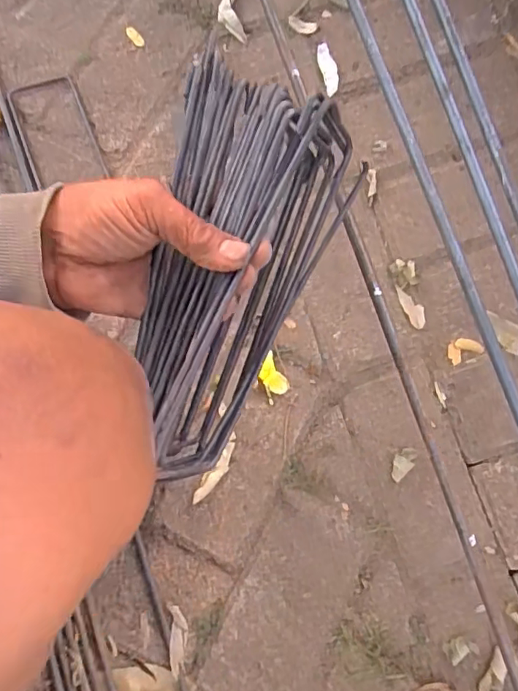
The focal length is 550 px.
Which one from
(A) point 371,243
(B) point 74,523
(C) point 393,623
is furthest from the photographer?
(A) point 371,243

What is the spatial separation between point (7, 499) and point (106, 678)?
459 millimetres

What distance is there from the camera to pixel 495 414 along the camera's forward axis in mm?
544

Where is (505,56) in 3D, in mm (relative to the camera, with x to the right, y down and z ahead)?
(282, -327, 620)

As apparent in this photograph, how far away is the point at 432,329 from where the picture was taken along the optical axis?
0.574 metres

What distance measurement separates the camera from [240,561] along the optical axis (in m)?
0.518

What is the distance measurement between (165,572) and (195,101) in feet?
1.330

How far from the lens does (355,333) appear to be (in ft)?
1.864

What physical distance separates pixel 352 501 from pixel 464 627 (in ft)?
0.502

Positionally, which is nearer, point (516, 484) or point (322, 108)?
point (322, 108)

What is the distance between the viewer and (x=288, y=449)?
542 millimetres

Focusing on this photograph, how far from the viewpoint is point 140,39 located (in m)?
0.640

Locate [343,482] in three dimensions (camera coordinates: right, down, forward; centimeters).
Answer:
(8.4, 13.6, 53.2)

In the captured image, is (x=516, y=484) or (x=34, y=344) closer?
(x=34, y=344)

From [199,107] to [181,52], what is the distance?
0.321 meters

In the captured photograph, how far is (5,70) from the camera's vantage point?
2.054 ft

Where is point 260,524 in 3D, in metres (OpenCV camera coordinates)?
(0.002, 0.173, 0.525)

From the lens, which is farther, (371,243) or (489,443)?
(371,243)

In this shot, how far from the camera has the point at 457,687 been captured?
48.3 cm

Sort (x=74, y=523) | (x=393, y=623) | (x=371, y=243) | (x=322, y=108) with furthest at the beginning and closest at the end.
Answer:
(x=371, y=243) > (x=393, y=623) > (x=322, y=108) > (x=74, y=523)

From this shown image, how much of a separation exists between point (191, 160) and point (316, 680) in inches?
17.85

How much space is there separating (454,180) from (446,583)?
0.417 m

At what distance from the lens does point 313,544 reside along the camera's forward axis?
0.516 m
